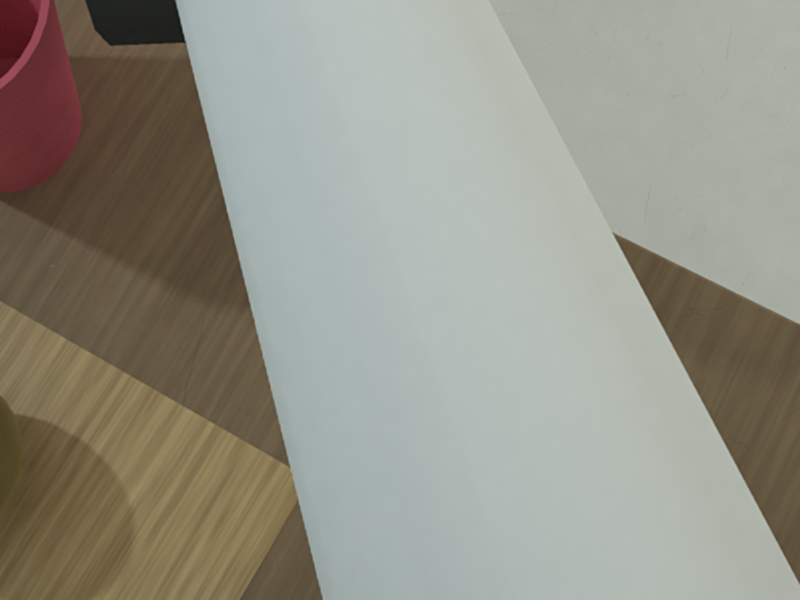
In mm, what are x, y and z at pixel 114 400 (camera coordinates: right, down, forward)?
(-118, 41, 583)

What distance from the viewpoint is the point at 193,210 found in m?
0.605

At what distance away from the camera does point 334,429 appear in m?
0.255

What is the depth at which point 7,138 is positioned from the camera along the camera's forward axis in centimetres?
54.1

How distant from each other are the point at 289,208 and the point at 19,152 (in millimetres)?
303

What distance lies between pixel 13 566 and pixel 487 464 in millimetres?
386

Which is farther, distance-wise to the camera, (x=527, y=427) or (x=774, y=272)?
(x=774, y=272)

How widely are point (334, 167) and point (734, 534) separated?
0.112 meters

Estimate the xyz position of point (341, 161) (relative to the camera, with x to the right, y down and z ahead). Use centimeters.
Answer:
(-1.2, -2.8, 28.8)

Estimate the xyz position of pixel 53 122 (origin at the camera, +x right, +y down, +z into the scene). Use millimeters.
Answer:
(-139, -71, 565)

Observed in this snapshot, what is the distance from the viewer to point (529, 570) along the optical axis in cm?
21.4

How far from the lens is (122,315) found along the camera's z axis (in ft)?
1.946

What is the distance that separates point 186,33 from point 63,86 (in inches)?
7.43

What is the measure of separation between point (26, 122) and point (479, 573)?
14.76 inches

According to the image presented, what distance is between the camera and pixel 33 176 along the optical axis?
596 mm

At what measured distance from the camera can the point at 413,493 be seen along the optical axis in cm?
23.3

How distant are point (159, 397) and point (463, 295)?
0.349 meters

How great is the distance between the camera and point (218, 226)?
1.979 ft

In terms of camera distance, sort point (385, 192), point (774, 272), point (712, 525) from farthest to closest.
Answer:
point (774, 272) > point (385, 192) > point (712, 525)

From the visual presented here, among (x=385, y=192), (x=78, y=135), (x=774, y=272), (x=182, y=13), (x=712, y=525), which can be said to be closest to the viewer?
(x=712, y=525)

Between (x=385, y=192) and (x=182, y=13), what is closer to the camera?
(x=385, y=192)

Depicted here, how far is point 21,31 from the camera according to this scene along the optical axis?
0.597 m

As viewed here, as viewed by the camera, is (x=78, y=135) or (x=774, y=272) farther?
(x=774, y=272)
